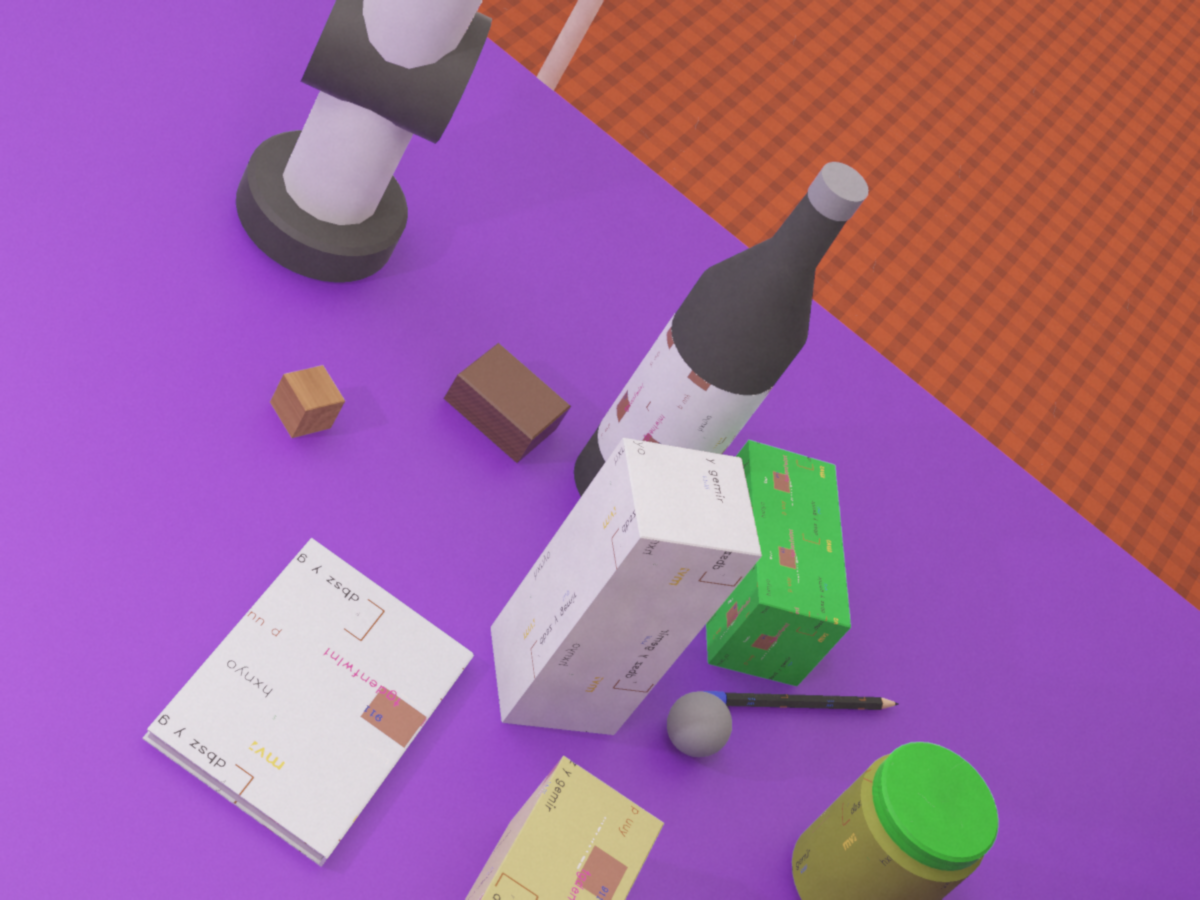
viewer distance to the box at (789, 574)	1.4m
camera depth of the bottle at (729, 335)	1.3m
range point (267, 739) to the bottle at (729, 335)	0.4m
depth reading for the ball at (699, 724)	1.3m
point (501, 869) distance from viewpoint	1.1m
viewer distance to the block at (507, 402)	1.4m
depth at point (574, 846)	1.2m
